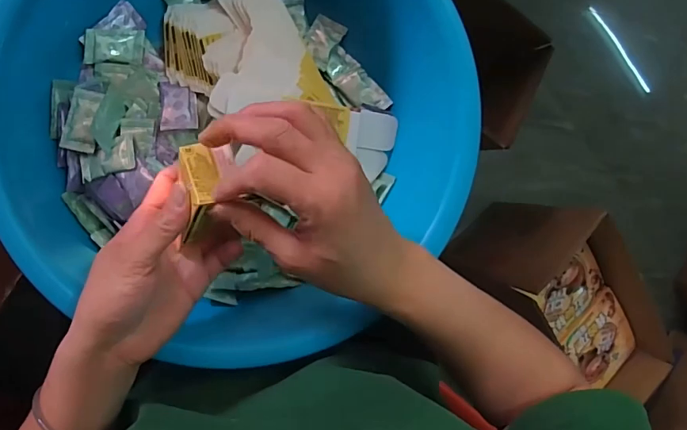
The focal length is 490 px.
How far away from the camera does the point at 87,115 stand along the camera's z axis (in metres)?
0.361

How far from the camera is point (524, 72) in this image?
2.316 ft

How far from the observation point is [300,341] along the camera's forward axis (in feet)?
1.187

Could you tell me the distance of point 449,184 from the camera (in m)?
0.388

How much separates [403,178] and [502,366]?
18.0 centimetres

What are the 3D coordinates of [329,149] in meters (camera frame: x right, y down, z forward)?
(-0.007, -0.038, 0.281)

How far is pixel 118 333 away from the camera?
26.4cm

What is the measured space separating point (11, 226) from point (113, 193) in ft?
0.345

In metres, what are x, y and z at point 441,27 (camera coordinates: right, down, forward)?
(0.082, -0.149, 0.367)

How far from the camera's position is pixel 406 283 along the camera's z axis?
305 mm

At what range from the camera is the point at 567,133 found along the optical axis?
116.9 cm

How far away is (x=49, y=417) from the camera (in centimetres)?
26.6

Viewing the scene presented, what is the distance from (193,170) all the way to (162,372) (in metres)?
0.205

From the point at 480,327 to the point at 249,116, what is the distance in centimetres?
20.5

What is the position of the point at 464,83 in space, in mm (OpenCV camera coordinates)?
(100, -106, 378)

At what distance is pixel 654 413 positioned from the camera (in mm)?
1120

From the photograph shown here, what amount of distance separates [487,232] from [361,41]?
67.5cm

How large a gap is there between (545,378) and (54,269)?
1.248ft
